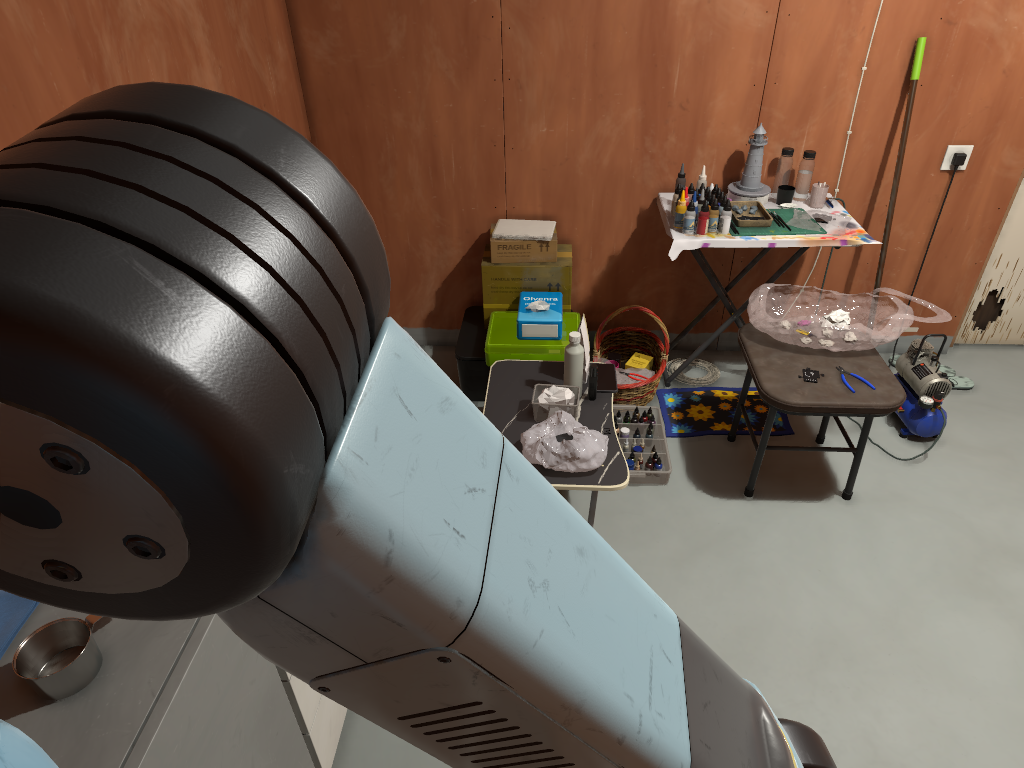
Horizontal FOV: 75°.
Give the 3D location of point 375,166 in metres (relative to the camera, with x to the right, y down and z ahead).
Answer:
(-0.501, -0.798, 2.459)

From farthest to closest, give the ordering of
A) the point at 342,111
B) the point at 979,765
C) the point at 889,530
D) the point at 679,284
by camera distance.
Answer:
the point at 679,284 → the point at 342,111 → the point at 889,530 → the point at 979,765

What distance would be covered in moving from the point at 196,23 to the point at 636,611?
1876mm

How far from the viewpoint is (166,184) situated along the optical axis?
149mm

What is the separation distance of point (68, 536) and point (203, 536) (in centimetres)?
3.3

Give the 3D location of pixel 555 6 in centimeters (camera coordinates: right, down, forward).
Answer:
(13.8, -119.8, 212.6)

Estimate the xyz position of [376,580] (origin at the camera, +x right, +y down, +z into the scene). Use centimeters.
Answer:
(-3.6, 5.2, 17.7)

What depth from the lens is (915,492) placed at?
211.1 centimetres

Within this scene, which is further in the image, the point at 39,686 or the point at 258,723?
the point at 258,723

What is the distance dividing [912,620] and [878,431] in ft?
2.651

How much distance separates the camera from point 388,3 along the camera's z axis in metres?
2.152

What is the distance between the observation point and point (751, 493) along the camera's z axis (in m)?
2.099

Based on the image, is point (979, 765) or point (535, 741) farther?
point (979, 765)

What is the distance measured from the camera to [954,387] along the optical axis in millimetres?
2545

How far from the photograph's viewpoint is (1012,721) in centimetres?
151.6

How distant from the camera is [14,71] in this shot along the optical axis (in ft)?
3.619

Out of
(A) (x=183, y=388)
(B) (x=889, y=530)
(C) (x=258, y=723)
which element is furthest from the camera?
(B) (x=889, y=530)

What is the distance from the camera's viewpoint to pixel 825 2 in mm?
2073

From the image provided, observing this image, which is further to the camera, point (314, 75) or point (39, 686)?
point (314, 75)

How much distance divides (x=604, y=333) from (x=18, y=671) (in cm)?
218.1

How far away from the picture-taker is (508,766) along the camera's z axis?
0.253m

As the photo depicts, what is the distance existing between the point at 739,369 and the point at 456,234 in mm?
1248

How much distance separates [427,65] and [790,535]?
1.897 meters
